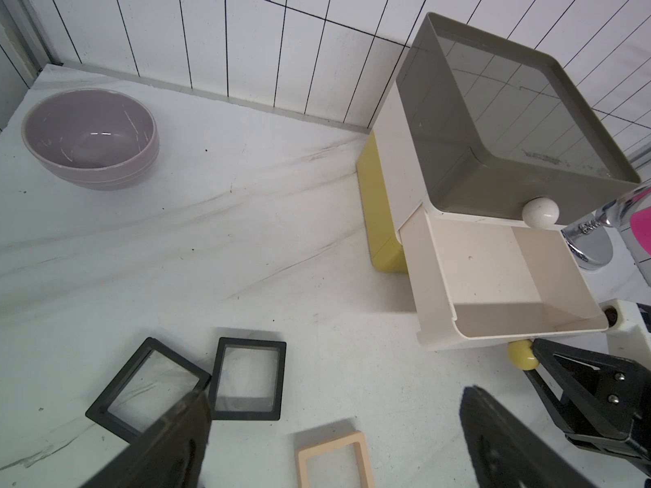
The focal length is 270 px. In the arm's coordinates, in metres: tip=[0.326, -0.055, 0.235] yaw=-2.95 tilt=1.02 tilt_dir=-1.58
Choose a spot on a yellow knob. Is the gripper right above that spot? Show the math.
Yellow knob: pixel (518, 349)
Going straight down, the gripper lands at: (260, 408)
Offset right in the image ≈ 0.241 m
Offset up in the image ≈ 0.047 m
Image right, in the arm's axes = (cos(yaw), sin(yaw)) = (cos(-2.95), sin(-2.95)) = (-0.982, -0.190)
Image up, in the arm's axes = (-sin(yaw), cos(yaw)) = (0.190, -0.982)
Move = offset right × image right + offset up × image up = 0.241 × (-0.982, -0.190) + 0.047 × (0.190, -0.982) = (-0.228, -0.092) m
Target = tip + move = (0.326, -0.055) + (-0.228, -0.092) = (0.098, -0.147) m
Distance to move = √((-0.228)² + (-0.092)²) = 0.246 m
Lined up (within 0.02 m)? 0.246 ≥ 0.02, so no
